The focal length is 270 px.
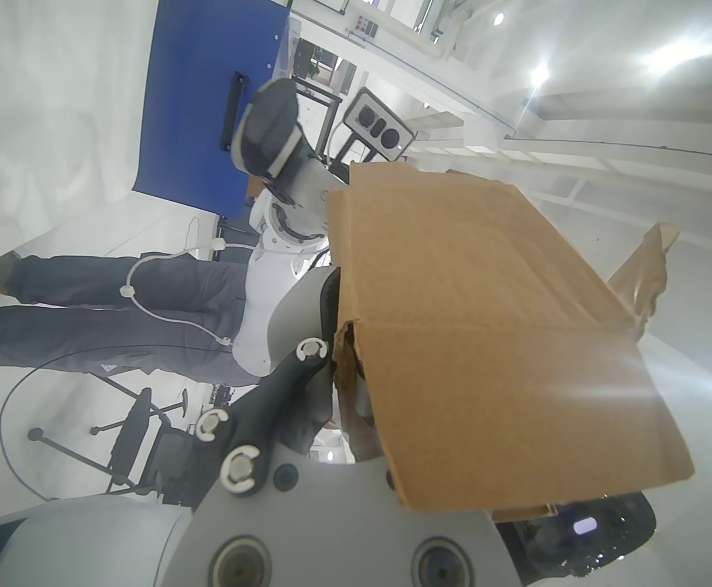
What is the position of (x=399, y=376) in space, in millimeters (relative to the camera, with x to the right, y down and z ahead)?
(13, 20, 66)

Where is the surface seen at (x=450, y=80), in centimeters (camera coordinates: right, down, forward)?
(202.2, -411.8, 492.6)

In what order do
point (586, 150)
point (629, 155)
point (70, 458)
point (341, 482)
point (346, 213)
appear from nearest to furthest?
point (341, 482) < point (346, 213) < point (70, 458) < point (629, 155) < point (586, 150)

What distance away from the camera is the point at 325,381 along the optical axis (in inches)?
3.40

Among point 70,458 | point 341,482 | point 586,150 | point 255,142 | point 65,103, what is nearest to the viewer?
point 341,482

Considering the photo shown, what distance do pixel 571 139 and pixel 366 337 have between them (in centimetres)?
604.3

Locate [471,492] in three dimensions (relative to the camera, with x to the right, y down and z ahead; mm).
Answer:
(27, 42, 54)

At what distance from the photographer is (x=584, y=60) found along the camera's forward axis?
3413 mm

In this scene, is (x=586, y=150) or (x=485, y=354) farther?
(x=586, y=150)

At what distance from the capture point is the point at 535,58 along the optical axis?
4.038 meters

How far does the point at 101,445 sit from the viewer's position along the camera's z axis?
1740 mm

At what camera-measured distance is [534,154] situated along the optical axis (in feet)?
14.535

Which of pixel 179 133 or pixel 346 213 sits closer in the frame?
pixel 346 213

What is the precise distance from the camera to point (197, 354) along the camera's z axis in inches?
30.98

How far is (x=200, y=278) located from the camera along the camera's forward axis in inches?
34.98

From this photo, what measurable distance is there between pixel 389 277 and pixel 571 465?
2.49 inches

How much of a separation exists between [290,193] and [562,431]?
21.0 centimetres

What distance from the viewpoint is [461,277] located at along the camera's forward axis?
85 mm

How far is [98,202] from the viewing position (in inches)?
14.33

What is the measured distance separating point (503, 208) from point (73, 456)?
1985 millimetres

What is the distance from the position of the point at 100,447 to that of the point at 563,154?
6.503 meters

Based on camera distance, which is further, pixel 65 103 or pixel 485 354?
pixel 65 103

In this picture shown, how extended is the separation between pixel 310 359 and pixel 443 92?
6469mm
